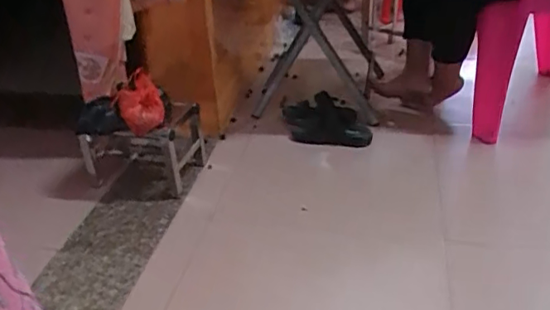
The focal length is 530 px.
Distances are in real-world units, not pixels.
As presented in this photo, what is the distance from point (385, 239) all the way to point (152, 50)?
0.943m

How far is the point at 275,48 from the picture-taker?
112.13 inches

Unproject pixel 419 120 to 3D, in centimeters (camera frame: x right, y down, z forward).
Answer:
(53.7, -12.8, 196.0)

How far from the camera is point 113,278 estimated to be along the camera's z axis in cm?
128.2

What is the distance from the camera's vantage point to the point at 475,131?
1.549 m

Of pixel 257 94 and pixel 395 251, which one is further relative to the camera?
pixel 257 94

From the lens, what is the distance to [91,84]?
1.675 m

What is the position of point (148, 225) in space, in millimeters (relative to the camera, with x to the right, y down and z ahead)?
(-355, 197, 1480)

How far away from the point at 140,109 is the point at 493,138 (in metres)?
1.027

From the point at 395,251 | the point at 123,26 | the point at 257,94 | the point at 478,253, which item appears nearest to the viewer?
the point at 478,253

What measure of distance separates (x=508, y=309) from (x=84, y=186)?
126.8 cm

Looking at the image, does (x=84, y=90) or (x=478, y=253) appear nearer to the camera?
(x=478, y=253)

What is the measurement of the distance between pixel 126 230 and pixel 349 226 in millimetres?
615

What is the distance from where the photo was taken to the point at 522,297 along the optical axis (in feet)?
4.101

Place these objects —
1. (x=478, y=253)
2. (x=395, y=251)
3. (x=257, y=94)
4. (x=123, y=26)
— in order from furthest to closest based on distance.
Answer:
(x=257, y=94) > (x=123, y=26) > (x=395, y=251) > (x=478, y=253)

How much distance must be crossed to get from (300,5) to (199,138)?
2.305 ft

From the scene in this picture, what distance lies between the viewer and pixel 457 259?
1334 mm

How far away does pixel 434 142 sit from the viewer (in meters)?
1.797

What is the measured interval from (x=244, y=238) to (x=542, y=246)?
2.430ft

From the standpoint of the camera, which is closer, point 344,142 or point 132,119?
point 132,119

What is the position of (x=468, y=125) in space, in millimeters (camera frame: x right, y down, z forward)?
(680, -103, 1854)

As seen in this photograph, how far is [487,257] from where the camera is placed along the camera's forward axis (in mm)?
1294

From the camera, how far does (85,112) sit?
1.617m
